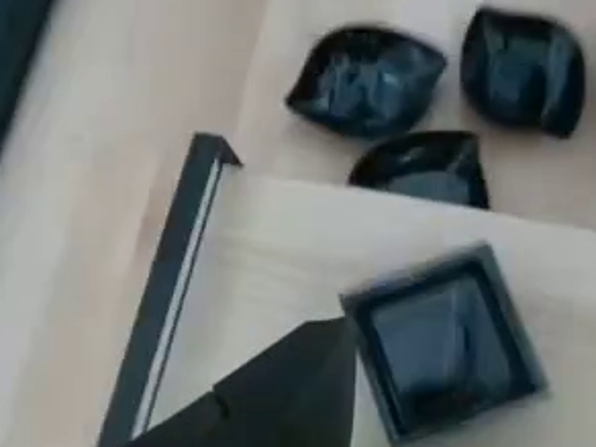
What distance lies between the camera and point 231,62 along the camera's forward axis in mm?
493

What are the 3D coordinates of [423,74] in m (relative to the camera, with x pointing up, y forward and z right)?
(0.099, 0.432, 0.084)

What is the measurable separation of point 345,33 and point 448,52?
7.7 cm

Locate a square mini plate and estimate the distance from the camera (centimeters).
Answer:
[441,343], 24.7 centimeters

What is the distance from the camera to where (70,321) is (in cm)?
45.9

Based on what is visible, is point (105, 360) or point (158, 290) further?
point (105, 360)

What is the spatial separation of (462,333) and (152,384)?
4.71 inches

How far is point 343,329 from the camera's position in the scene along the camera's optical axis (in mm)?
97

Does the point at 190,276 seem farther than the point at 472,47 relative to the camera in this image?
No

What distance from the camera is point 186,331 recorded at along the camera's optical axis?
0.947ft

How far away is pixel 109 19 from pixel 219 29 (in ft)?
0.276

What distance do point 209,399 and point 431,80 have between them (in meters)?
0.387

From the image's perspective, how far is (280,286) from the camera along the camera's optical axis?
0.940 feet

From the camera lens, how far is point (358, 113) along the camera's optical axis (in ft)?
1.435

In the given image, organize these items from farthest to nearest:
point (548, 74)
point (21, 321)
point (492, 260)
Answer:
point (21, 321), point (548, 74), point (492, 260)

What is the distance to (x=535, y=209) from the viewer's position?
420 millimetres

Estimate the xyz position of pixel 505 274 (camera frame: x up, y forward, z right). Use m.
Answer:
(-0.022, 0.270, 0.088)

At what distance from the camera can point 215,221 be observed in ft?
0.983
